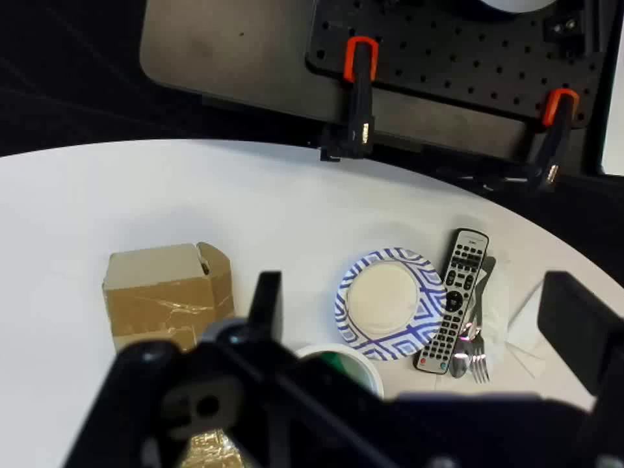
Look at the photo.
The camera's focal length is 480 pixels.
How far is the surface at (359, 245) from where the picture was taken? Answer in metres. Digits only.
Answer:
0.64
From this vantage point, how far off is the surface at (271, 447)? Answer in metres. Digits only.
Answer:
0.10
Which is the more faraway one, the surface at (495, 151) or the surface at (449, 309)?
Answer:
surface at (449, 309)
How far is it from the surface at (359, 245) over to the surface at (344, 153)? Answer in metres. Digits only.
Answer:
0.17
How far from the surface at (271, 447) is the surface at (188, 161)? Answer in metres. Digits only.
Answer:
0.52
